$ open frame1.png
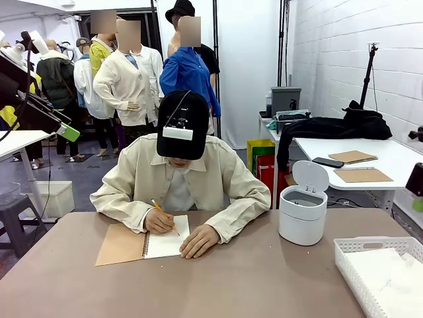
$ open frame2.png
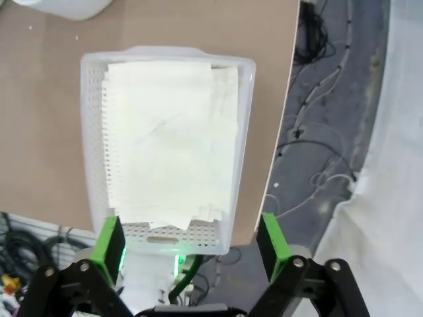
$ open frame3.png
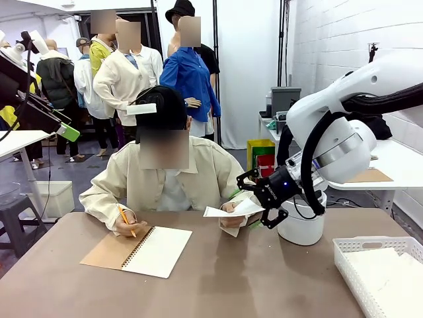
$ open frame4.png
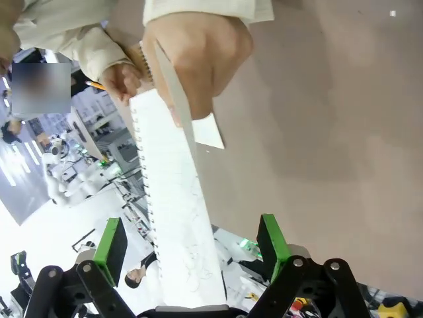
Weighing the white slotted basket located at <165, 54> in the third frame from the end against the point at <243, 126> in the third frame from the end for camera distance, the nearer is the white slotted basket located at <165, 54> in the third frame from the end.
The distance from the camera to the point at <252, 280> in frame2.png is 1.71 m.
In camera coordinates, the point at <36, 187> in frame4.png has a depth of 2.80 m.
